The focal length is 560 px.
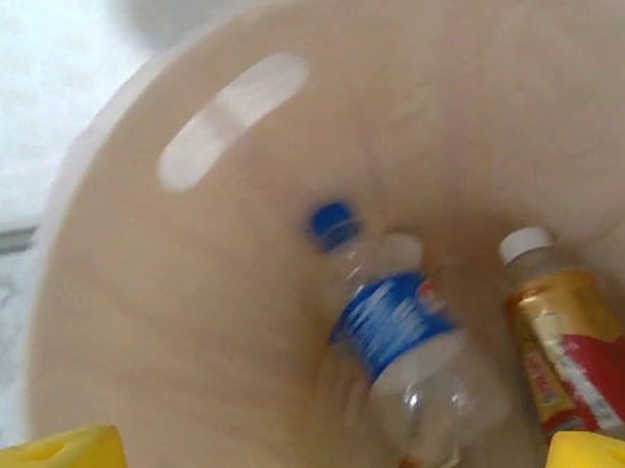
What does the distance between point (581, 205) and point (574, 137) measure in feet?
0.19

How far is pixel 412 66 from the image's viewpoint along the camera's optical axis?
0.888 feet

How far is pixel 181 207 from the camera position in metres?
0.27

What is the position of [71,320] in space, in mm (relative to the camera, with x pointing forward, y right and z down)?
(226, -97, 35)

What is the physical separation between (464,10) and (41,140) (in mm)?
454

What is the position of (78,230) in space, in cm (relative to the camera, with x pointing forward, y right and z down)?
(23.3, -9.7, -0.1)

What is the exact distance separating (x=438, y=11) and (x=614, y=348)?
0.20 metres

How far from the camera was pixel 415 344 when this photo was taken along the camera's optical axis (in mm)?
297

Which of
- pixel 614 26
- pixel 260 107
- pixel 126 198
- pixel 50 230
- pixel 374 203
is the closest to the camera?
pixel 614 26

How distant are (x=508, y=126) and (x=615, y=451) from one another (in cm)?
23.1

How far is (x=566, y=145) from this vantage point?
269 millimetres

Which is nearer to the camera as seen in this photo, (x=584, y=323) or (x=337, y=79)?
(x=337, y=79)

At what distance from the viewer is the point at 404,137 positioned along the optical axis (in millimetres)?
315

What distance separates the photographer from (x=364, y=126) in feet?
1.00

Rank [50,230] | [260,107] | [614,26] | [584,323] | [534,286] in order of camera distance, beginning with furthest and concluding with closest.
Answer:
[534,286] → [584,323] → [260,107] → [50,230] → [614,26]

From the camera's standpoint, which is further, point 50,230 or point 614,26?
point 50,230

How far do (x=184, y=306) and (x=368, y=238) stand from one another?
0.482 ft

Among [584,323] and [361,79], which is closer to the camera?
[361,79]

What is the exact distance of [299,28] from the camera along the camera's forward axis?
0.25 metres

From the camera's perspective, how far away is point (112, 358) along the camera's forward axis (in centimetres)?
24.2

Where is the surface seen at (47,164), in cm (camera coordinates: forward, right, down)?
(59.0, -27.7, -7.3)

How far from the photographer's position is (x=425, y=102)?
0.953 feet

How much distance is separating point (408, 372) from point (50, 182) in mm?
492
